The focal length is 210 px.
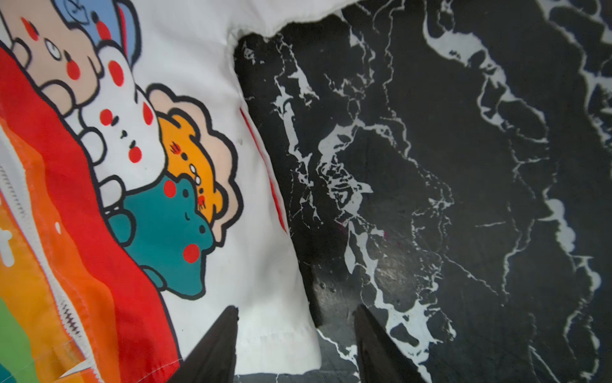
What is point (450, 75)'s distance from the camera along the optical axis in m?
0.118

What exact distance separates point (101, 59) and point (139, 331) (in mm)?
166

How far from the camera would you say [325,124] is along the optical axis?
128mm

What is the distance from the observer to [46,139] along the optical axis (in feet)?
0.476

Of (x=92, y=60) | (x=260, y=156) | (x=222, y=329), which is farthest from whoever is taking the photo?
(x=92, y=60)

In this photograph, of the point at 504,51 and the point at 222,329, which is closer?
the point at 222,329

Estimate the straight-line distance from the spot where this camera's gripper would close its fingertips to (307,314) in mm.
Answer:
31

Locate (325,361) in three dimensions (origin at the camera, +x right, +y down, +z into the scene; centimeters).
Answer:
(1.8, 10.1, 13.9)

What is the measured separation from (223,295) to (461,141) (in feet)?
0.516

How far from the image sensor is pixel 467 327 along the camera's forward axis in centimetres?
12.5

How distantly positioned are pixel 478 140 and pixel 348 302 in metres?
0.114

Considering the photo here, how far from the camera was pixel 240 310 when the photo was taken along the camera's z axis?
0.122 m

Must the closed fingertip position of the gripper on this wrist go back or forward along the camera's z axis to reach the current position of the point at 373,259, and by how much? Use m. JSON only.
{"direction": "forward", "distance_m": 0.034}

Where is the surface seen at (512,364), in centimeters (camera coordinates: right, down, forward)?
(12.4, 9.2, 12.4)

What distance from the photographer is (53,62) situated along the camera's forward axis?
0.138 meters

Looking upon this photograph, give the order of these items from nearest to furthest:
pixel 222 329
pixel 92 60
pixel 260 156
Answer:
pixel 222 329 < pixel 260 156 < pixel 92 60

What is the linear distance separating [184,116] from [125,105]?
0.155 ft

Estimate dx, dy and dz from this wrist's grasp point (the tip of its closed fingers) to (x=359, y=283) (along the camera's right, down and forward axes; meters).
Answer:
(0.037, 0.001, 0.037)

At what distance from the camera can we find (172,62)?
0.116 metres

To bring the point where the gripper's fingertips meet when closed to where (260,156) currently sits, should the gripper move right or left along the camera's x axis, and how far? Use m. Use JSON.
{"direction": "left", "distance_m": 0.020}

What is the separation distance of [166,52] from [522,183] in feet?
0.672

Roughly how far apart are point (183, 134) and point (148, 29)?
0.056 m

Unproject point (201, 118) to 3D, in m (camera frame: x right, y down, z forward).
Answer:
(-0.052, -0.038, 0.116)

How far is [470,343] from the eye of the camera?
12.6 cm

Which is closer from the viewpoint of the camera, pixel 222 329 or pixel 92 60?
pixel 222 329

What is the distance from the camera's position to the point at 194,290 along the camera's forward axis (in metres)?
0.132
